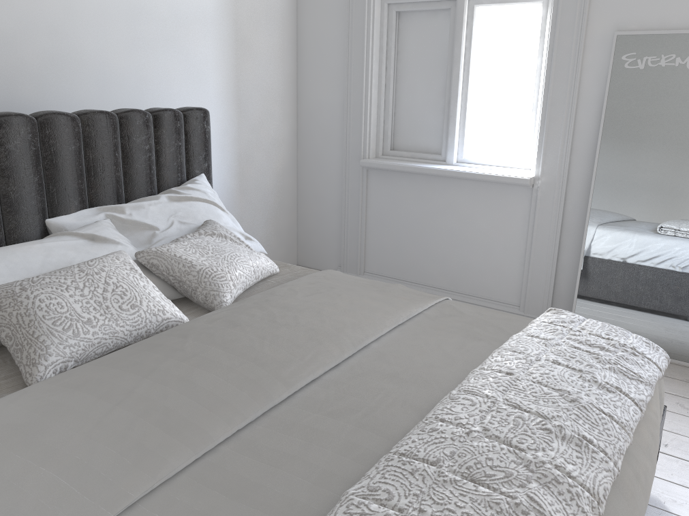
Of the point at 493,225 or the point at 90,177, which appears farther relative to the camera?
the point at 493,225

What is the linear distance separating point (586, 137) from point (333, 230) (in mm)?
1737

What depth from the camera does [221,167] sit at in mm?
3613

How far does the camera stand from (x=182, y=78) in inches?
128

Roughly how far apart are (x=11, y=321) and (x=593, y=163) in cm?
271

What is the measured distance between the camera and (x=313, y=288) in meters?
2.11

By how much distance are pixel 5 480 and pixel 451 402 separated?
922 mm

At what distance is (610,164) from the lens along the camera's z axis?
2.99 metres

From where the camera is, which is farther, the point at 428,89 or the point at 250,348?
the point at 428,89

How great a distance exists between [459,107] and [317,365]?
93.3 inches

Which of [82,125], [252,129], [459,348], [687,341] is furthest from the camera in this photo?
[252,129]

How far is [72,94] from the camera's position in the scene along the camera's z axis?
2.77 m

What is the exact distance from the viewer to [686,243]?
286 centimetres

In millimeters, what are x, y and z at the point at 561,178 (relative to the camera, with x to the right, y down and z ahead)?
(1145, -422, 3182)

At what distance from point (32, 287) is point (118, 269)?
0.26 meters

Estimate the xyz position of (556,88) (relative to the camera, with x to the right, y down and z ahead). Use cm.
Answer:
(109, -87, 310)

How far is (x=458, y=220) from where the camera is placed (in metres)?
3.60

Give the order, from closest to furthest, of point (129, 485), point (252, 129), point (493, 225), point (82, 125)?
point (129, 485), point (82, 125), point (493, 225), point (252, 129)

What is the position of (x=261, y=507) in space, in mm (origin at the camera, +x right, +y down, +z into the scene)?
(-152, 455, 1103)

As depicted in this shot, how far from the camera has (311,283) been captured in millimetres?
2188

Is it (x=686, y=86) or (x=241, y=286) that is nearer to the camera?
(x=241, y=286)

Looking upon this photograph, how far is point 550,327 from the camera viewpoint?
1818 mm

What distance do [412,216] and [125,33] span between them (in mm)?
1902
